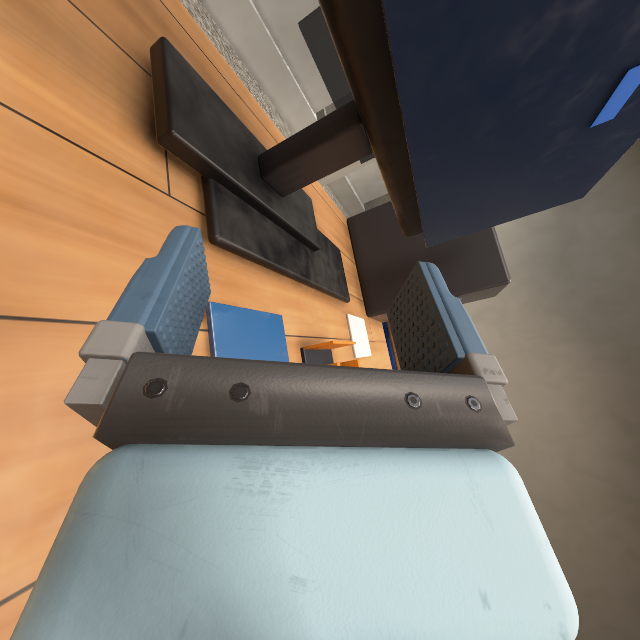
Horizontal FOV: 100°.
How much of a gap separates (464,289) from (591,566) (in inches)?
195.50

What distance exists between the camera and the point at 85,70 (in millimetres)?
225

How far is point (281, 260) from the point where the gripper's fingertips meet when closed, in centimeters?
30.6

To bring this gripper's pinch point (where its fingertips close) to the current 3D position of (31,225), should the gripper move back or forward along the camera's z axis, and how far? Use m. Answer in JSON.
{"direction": "forward", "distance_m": 0.040}

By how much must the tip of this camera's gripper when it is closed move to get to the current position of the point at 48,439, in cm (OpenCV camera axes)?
(-15.1, 9.0, 2.4)

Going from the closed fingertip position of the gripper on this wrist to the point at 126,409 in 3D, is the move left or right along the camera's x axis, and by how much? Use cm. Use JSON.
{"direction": "left", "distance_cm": 3.4}

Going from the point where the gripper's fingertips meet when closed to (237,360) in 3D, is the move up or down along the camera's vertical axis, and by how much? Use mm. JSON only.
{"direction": "down", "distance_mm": 31}

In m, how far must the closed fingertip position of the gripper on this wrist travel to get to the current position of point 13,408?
0.18

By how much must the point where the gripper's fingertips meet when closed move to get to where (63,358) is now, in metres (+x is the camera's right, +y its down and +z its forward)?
(-0.157, 0.045, 0.039)

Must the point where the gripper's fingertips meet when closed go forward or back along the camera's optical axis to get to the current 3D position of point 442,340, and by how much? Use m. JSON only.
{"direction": "back", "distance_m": 0.029}

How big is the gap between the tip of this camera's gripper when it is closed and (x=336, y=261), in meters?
0.58

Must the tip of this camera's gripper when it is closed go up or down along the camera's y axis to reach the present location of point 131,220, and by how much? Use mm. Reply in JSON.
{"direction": "up", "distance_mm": 65}

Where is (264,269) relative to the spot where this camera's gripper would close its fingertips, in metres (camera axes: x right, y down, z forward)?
(-0.079, -0.056, 0.275)

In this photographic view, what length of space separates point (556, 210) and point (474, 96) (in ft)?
16.17

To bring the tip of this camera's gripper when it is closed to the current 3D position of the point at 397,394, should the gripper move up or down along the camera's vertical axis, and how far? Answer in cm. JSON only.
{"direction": "down", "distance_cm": 4.0}

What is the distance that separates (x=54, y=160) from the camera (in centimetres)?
18.9

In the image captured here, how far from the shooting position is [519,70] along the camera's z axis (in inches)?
8.84

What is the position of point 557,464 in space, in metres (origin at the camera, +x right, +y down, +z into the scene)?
(3.127, 1.903, 3.515)

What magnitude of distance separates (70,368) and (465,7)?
1.141 feet

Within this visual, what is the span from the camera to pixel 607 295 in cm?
345.4
